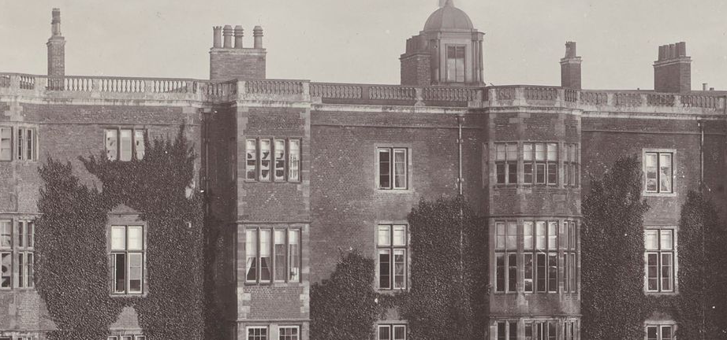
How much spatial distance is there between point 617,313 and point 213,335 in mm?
11905

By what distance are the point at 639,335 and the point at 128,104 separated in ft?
53.6

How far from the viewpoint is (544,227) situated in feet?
165

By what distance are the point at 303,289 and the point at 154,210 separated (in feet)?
15.4

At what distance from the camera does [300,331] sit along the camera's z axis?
49104 mm

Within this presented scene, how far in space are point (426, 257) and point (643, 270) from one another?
6.63 metres

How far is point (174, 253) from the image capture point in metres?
49.1

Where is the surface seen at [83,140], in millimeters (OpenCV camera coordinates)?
(-7697, -812, 48688)

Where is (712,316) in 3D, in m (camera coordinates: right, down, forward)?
(10.47, 4.41, 52.34)

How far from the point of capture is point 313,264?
164 ft

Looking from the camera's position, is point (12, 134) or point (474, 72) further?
point (474, 72)

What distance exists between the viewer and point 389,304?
5038cm

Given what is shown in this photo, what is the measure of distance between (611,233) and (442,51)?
37.4ft

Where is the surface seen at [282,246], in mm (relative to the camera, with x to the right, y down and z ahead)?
(-2245, 2140, 49040)

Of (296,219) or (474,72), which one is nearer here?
(296,219)

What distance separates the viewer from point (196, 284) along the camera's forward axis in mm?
49295

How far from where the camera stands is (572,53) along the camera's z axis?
5491 centimetres

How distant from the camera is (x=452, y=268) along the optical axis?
50739mm

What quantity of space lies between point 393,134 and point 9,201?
11.0 metres

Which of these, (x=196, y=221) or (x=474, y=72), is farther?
(x=474, y=72)

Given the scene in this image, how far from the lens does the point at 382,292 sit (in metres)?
50.4
